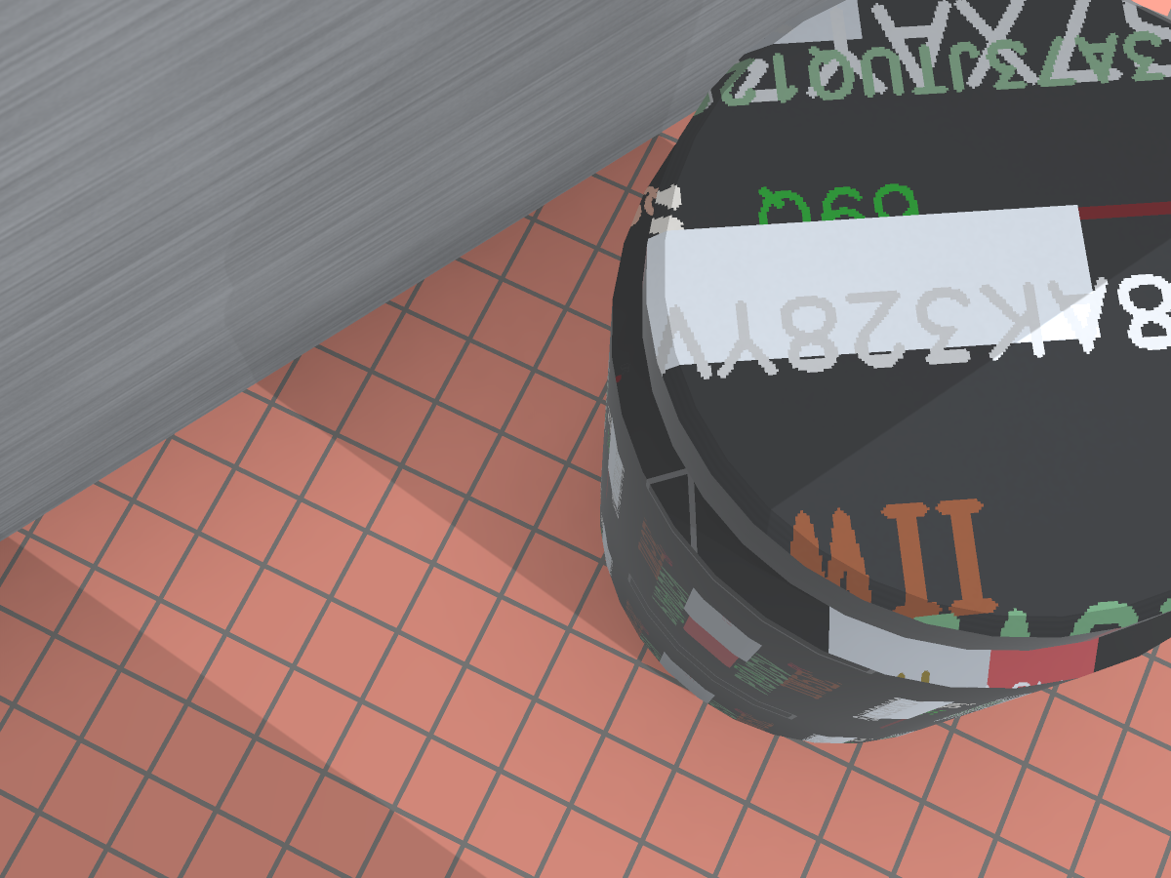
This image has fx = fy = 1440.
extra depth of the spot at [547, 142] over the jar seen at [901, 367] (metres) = 0.109
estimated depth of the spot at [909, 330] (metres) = 0.163
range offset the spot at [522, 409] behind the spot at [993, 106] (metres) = 0.123
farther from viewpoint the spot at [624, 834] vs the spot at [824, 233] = spot at [624, 834]
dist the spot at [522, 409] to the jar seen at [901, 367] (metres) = 0.141
